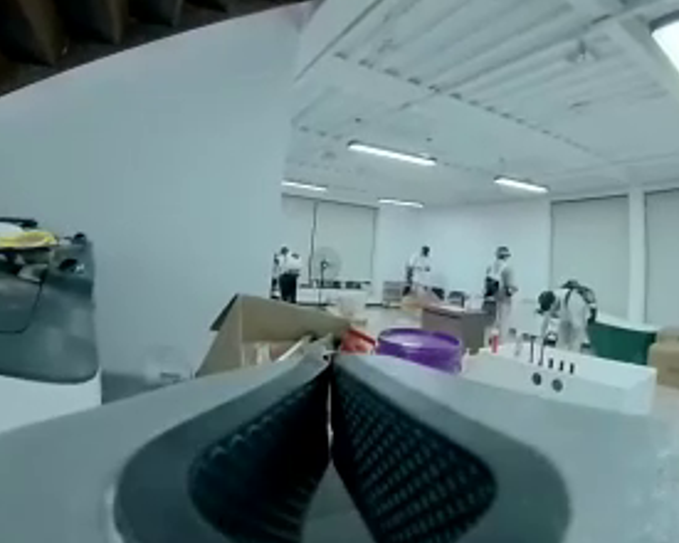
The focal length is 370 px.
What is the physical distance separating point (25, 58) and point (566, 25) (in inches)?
115.21

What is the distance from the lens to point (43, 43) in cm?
95.6

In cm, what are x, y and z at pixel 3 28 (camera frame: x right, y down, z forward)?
(-120.1, -76.8, 84.4)

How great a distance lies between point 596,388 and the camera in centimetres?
257.3

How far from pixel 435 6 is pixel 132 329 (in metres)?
2.357

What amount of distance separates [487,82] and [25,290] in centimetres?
310.9

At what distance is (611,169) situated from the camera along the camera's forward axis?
422.9cm

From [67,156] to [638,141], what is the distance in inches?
197.73

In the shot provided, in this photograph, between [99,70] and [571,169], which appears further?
[571,169]

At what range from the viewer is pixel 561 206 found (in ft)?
17.340

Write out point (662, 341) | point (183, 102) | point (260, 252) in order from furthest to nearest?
point (662, 341) → point (260, 252) → point (183, 102)

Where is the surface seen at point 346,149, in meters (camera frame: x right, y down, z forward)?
(0.088, -1.404, 4.143)

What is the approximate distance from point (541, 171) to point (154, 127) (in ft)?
16.285

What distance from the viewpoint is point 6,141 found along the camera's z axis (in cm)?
115.8

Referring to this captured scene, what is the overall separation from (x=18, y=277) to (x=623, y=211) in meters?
6.319

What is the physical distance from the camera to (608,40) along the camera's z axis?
5.288 feet

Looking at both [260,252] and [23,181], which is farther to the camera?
[260,252]

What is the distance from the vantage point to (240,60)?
1584 millimetres

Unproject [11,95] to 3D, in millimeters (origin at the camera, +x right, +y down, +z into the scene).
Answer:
(-1378, -644, 1121)

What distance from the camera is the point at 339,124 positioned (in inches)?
153.07

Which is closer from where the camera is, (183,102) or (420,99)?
(183,102)

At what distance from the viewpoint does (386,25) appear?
204.3 cm

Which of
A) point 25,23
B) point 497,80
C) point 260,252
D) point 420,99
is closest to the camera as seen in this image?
point 25,23
